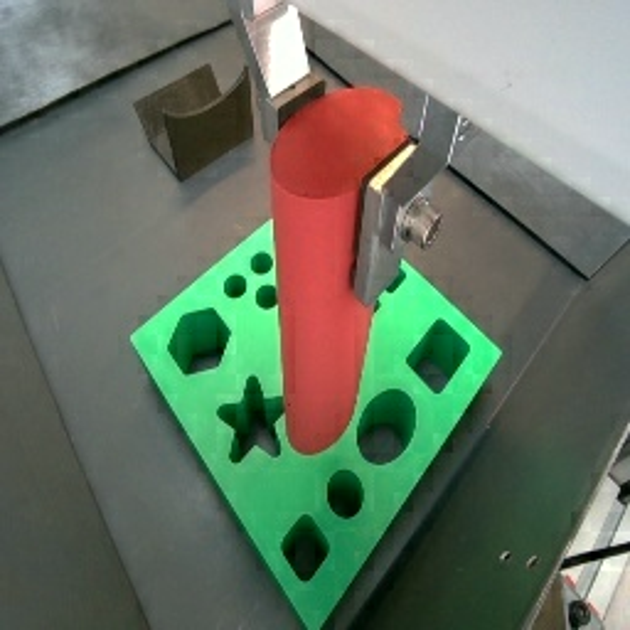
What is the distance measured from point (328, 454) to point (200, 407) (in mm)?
104

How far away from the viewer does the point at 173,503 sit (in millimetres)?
319

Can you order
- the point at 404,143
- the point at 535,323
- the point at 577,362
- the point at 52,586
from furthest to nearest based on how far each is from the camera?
the point at 535,323 > the point at 577,362 > the point at 52,586 > the point at 404,143

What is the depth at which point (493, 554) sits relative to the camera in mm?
212

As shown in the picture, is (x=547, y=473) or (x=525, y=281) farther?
(x=525, y=281)

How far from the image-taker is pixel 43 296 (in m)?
0.41

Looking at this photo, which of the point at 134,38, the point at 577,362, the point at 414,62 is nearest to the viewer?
the point at 414,62

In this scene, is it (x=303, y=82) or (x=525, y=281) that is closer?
(x=303, y=82)

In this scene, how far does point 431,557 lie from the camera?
265 mm

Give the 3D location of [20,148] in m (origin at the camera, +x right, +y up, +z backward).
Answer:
(-0.390, 0.173, -0.519)

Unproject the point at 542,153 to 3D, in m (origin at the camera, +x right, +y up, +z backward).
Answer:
(0.044, 0.023, -0.071)

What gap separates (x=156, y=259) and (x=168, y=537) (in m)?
0.23

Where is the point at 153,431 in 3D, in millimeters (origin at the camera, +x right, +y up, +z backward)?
(-139, -77, -346)

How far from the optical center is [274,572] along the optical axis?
253 mm

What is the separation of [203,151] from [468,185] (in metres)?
0.35

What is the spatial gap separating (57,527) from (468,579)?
11.06 inches

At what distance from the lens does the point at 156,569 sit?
29.6 centimetres

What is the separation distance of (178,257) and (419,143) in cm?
36.9

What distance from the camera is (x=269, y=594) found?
29.1cm

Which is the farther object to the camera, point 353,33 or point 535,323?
point 535,323

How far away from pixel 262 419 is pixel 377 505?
121 mm

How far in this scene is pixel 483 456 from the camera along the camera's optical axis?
12.41 inches

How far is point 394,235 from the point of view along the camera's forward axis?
0.12 metres
